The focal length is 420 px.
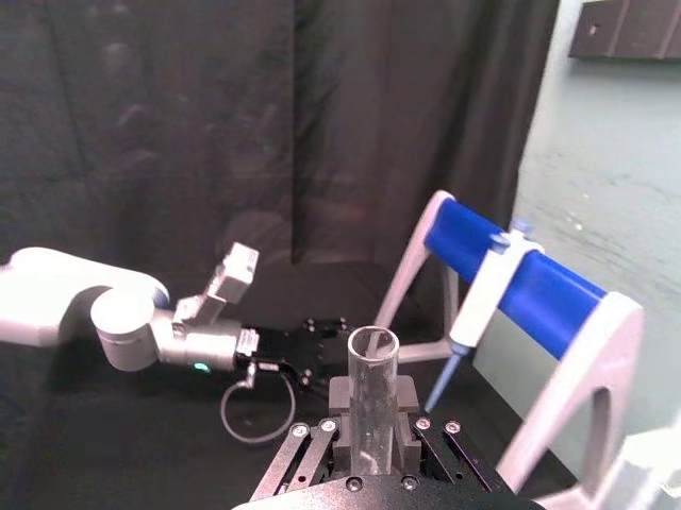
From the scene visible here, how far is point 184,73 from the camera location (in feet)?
2.29

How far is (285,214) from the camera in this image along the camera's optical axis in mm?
870

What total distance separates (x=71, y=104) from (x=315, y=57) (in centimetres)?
41.6

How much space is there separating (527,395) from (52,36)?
1.15 m

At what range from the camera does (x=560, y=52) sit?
2.612 feet

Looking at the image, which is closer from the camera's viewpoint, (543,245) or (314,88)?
(314,88)

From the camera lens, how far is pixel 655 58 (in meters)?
0.62

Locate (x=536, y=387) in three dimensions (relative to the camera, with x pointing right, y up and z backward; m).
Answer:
(0.444, -0.297, -0.937)

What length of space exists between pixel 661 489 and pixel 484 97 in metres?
0.71

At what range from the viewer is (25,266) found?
44.0 cm

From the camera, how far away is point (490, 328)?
1.07 metres

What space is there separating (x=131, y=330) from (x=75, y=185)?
1.481 ft

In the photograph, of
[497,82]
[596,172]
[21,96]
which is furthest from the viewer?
[497,82]

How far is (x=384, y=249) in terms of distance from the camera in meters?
0.97

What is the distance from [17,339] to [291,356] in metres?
0.28

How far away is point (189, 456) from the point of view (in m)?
0.47

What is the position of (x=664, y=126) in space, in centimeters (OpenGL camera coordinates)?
(50.2, 20.0, -64.1)

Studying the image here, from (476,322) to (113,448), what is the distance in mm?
422

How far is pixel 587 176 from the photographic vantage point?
77.0 cm

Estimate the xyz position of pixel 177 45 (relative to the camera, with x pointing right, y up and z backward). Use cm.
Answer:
(-26.5, 34.4, -67.8)

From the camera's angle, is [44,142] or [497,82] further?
[497,82]

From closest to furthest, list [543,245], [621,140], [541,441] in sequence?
[541,441] < [621,140] < [543,245]

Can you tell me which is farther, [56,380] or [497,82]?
[497,82]
